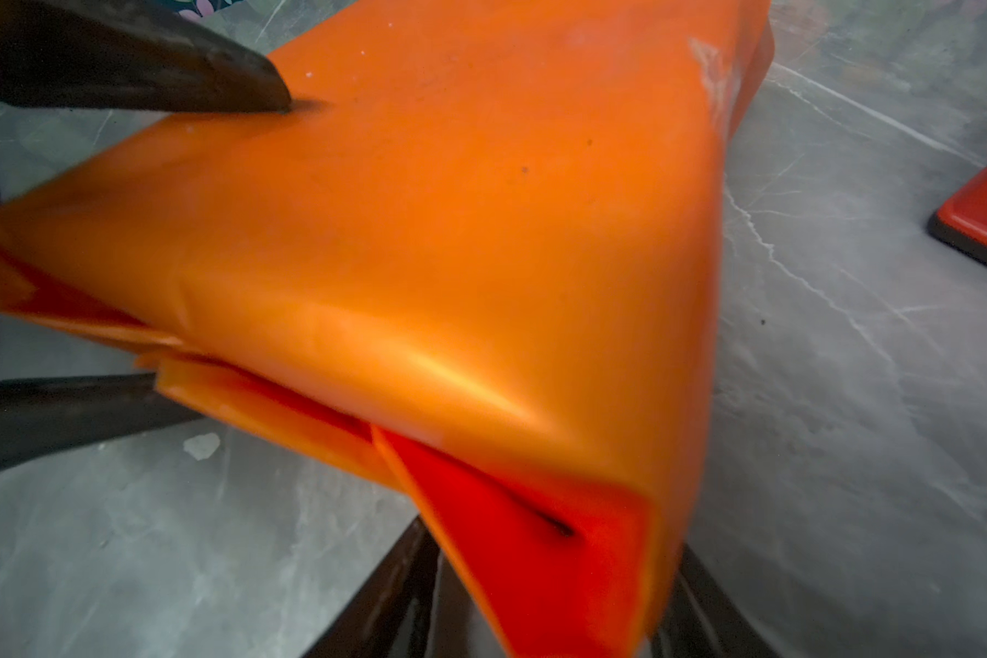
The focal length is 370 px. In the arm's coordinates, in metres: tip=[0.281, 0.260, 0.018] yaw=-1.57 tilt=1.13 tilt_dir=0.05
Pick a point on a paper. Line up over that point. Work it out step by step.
Paper: at (441, 228)
Where the gripper would land: (536, 534)
Gap right in the image ≈ -0.011 m
Gap up in the image ≈ 0.038 m
Image right, in the arm's axes = (cos(yaw), sin(yaw)) = (cos(-1.57), sin(-1.57)) = (0.001, -1.000)
Image up, in the arm's axes = (-sin(yaw), cos(yaw)) = (1.000, 0.001)
Move = gap right × image right + gap up × image up = -0.011 × (0.001, -1.000) + 0.038 × (1.000, 0.001) = (0.038, 0.011) m
Goal = tip + move = (0.281, 0.260) + (0.038, 0.011) = (0.319, 0.271) m
Length of the move = √(0.038² + 0.011²) = 0.040 m
Lined up to begin with (within 0.02 m)? 0.040 ≥ 0.02, so no
